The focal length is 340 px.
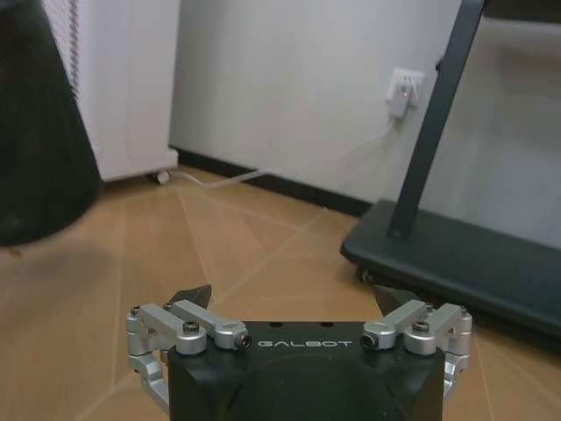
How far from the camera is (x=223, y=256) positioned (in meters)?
0.661

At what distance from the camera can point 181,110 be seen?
3.980ft

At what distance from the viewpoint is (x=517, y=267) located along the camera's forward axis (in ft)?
2.102

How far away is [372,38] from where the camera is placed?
91.2 centimetres

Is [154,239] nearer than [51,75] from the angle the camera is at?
No

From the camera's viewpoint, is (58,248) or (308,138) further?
(308,138)

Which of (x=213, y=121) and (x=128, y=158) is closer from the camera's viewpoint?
(x=128, y=158)

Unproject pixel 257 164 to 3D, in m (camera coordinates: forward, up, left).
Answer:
(1.140, 0.163, 0.063)

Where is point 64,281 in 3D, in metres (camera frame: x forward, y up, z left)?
(0.497, -0.099, 0.309)

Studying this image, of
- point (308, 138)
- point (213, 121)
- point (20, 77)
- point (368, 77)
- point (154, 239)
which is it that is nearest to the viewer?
point (20, 77)

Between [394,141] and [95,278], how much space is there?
0.800 meters

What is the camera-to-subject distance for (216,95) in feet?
3.742

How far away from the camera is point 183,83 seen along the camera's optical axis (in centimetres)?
118.1

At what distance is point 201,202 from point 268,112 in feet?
1.223

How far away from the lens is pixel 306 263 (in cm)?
69.7

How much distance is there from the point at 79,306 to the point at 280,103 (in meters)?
0.813

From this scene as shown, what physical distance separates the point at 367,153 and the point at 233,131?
449mm

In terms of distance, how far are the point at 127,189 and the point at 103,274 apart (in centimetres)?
43.0

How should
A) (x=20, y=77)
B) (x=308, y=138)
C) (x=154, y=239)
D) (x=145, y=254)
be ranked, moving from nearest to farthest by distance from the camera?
(x=20, y=77) < (x=145, y=254) < (x=154, y=239) < (x=308, y=138)

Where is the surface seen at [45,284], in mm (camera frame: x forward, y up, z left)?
(482, -101, 328)

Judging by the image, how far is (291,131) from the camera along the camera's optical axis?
1065mm

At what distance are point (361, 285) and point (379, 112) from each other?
52.8 cm

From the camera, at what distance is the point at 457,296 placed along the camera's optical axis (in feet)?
1.770
